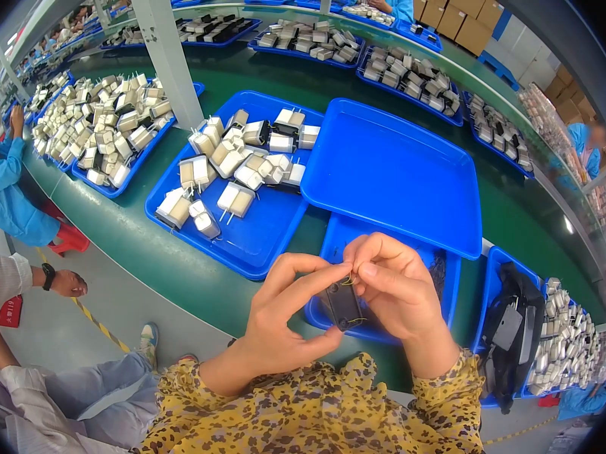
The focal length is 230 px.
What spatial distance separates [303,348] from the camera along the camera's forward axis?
0.601 feet

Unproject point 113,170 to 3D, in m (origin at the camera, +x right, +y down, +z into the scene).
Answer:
(-0.371, -0.113, 0.336)

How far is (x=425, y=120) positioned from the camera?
572 millimetres

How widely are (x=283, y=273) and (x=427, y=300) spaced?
0.124m

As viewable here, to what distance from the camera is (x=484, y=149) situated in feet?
1.860

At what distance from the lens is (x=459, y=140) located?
0.571 meters

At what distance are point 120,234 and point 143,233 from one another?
0.186ft

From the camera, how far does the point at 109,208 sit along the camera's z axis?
1.115 feet

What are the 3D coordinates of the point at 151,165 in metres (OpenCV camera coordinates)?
(-0.308, -0.128, 0.391)

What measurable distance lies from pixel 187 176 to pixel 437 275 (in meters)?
0.445

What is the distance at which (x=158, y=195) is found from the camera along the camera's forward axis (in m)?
0.331

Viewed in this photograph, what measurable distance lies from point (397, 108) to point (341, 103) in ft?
1.004

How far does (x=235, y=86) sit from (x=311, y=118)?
38.6cm

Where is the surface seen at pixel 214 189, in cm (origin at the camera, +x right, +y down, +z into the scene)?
(-14.3, -6.1, 35.7)

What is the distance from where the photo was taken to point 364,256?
0.189m

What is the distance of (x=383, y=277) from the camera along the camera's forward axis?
175mm

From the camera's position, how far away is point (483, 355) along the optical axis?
0.287 m

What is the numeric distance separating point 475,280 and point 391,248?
32.1cm
